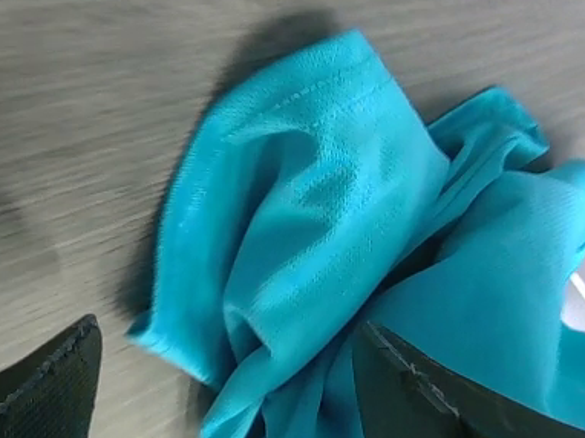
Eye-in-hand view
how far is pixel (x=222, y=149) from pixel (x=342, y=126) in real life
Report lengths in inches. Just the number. 1.3
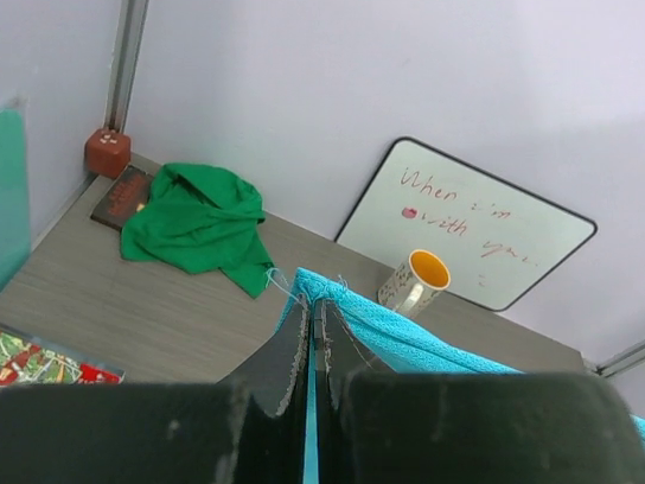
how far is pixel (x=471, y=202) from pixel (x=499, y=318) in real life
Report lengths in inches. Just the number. 13.1
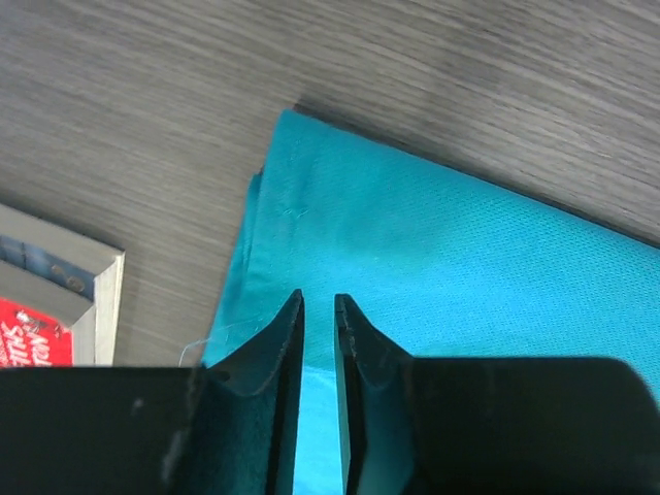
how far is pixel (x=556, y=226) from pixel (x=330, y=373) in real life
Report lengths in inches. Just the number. 5.1
